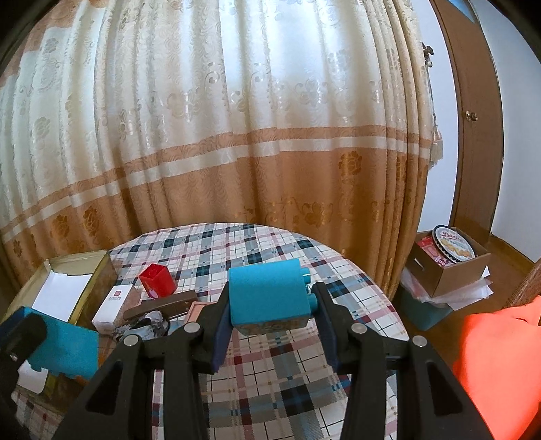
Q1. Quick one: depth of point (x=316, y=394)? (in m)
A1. 0.119 metres

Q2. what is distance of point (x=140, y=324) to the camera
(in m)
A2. 0.166 metres

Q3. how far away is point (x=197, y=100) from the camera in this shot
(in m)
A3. 0.403 metres

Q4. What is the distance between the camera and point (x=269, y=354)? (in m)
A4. 0.165 metres

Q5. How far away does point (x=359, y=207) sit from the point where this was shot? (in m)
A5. 0.641 metres

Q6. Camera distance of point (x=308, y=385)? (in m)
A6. 0.128 metres

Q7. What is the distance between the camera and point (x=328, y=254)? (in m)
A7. 0.295 metres

